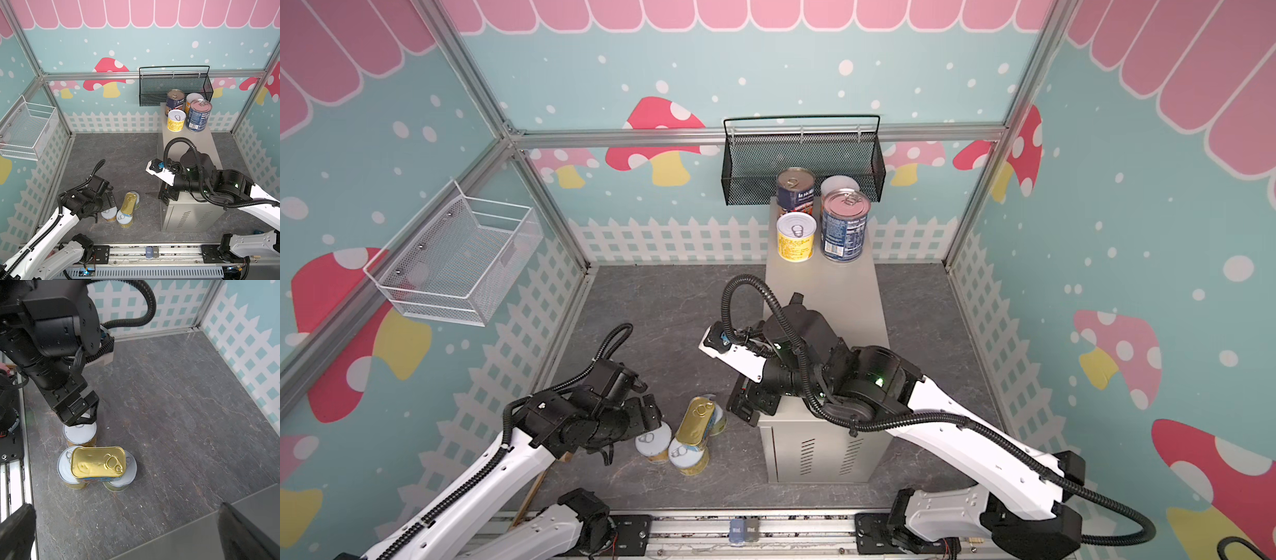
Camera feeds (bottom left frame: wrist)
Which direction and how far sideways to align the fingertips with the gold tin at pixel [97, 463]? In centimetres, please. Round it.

Left: 5 cm

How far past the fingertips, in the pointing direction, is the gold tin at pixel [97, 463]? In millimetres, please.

206 mm

